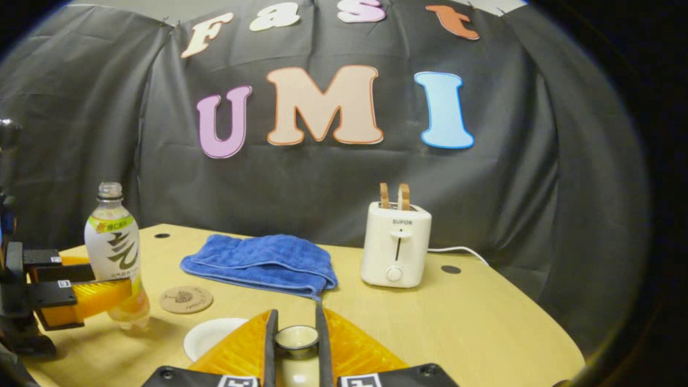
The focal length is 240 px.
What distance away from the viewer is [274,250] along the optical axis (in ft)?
1.562

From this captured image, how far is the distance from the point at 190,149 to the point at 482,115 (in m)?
1.100

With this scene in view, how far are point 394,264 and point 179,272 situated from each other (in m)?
0.461

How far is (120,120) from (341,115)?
94.5 centimetres

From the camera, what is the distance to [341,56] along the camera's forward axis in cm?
68.1

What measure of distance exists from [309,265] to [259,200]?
0.426m

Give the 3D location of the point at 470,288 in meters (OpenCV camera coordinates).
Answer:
(0.304, 0.230, 0.443)

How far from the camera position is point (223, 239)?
546mm

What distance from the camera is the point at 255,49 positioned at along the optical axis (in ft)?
2.321

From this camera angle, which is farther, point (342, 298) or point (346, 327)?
point (342, 298)

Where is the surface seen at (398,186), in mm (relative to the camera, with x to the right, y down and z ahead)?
(169, -25, 712)

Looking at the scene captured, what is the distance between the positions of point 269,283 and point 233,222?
1.666 feet

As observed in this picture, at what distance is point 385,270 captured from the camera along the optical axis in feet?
1.427

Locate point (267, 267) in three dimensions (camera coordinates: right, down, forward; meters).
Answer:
(-0.149, 0.168, 0.427)

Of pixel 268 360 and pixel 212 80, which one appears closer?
pixel 268 360

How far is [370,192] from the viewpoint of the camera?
730 millimetres

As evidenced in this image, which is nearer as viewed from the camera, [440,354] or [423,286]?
[440,354]

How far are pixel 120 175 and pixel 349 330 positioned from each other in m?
1.121

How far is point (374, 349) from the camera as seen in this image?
80mm

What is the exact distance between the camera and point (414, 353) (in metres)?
0.235

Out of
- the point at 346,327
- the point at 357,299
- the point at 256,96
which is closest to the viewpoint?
the point at 346,327

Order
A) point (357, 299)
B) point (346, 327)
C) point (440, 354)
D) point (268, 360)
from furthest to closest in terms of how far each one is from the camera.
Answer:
point (357, 299) > point (440, 354) > point (346, 327) > point (268, 360)

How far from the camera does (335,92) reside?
2.278 feet
